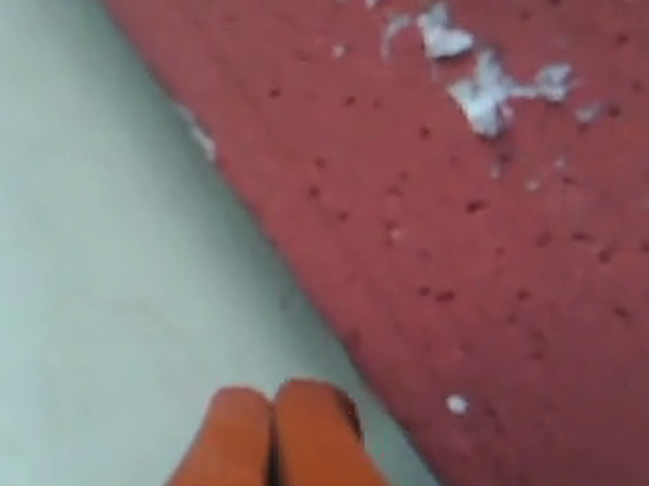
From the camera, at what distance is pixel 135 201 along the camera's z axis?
0.151m

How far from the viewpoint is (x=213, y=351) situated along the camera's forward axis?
157 mm

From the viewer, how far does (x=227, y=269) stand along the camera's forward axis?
0.155 m

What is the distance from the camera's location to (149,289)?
0.505 feet

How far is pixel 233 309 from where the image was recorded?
0.512 ft

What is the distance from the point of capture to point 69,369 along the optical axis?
0.155 meters

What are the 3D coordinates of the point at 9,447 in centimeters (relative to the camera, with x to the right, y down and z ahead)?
(-5.0, 3.2, 15.6)

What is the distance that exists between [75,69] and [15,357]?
46 mm

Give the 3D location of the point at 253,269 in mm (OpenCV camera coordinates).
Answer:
(-11, 4, 155)

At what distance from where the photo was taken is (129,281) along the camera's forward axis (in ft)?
0.502

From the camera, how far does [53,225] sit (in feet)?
0.492

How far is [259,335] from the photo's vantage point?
0.157 meters

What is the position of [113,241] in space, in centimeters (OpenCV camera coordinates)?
(-3.3, 0.0, 15.2)
